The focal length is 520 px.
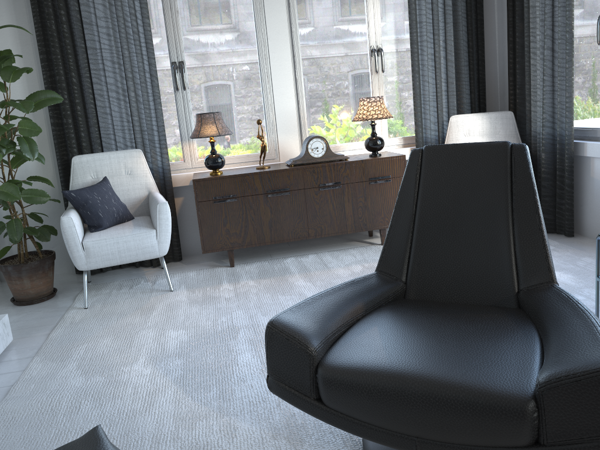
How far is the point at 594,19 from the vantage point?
3.10 meters

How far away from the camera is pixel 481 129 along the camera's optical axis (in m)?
3.67

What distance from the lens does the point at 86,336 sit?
2500 millimetres

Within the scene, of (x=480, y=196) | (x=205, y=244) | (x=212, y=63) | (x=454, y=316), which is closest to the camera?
(x=454, y=316)

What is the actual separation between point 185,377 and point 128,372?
257 mm

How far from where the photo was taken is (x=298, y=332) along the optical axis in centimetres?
133

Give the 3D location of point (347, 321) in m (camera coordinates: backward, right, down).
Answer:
(-1.49, 0.14, 0.34)

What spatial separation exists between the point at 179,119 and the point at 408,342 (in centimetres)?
272

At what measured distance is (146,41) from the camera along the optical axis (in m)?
3.38

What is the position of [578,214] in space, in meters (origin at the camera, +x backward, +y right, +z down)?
(-3.37, 1.81, 0.07)

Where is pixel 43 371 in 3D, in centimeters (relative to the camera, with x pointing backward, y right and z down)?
(-218, -108, 70)

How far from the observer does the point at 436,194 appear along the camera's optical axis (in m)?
1.70

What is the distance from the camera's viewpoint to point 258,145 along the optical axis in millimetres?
3773

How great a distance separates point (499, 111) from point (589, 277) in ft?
4.72

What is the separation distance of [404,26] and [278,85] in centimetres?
104

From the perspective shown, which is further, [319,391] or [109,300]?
[109,300]

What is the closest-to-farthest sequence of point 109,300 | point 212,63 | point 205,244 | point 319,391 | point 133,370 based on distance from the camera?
point 319,391, point 133,370, point 109,300, point 205,244, point 212,63

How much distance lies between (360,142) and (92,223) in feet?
6.42

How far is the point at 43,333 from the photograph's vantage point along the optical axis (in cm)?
260

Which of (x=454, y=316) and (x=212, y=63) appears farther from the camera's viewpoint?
(x=212, y=63)

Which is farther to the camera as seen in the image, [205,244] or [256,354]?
[205,244]

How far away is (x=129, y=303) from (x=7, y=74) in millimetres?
1386

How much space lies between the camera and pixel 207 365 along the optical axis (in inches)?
82.1
